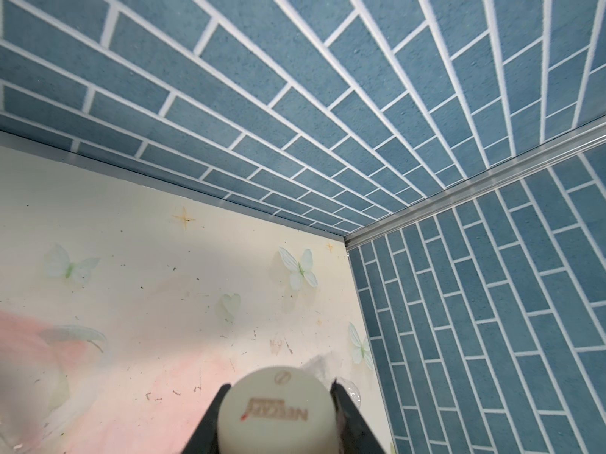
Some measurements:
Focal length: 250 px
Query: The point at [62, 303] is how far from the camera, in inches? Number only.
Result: 8.8
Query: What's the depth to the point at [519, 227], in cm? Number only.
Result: 55.5
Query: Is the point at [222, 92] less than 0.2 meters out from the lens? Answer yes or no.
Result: No.
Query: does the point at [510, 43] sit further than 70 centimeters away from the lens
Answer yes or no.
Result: No.
